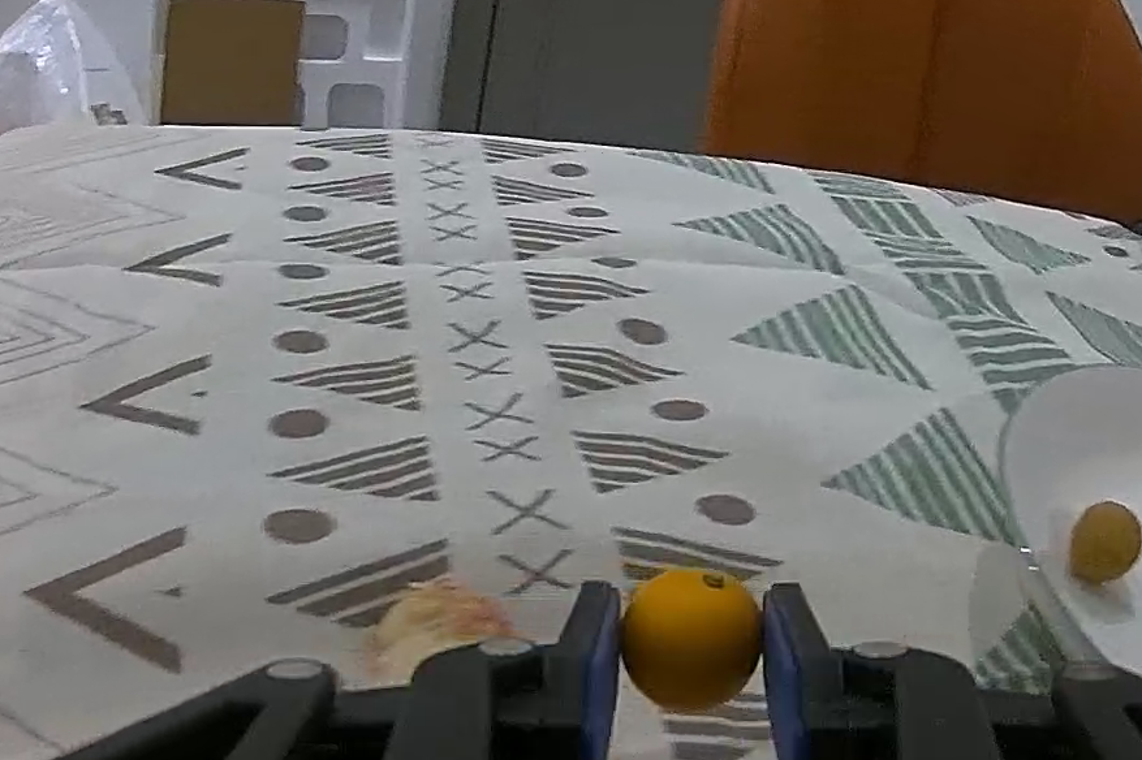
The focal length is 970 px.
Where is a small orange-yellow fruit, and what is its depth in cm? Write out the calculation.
Position in the image: (694, 626)
Edges: (691, 569), (691, 711)
Size in pixels = 711 - 569 = 142 px
True size ≈ 2.0 cm
Distance from the camera = focal length * true size / size in pixels = 970 * 2.0 / 142 = 13.7 cm
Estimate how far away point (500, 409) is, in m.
0.304
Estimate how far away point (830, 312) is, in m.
0.399
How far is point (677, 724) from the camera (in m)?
0.229
